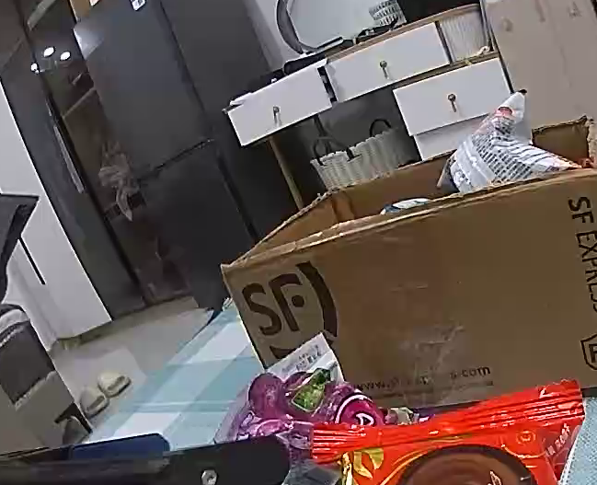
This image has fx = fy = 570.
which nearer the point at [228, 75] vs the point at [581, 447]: The point at [581, 447]
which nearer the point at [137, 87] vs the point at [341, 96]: The point at [341, 96]
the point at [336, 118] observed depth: 2.41 m
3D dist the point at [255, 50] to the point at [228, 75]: 0.25 m
